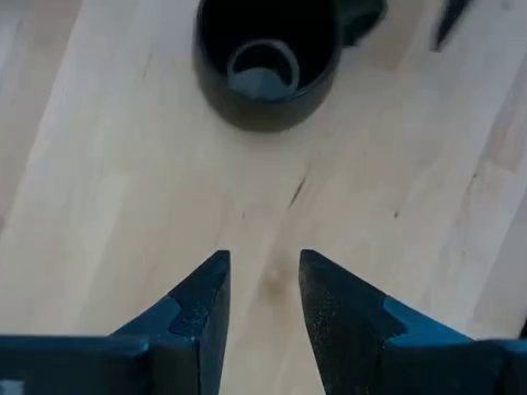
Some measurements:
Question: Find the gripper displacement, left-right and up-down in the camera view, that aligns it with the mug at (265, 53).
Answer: right 19 mm, up 71 mm

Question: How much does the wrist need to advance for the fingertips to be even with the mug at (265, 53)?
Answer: 233 mm

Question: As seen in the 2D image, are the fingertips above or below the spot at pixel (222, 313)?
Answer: above

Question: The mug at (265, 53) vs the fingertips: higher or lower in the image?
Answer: higher

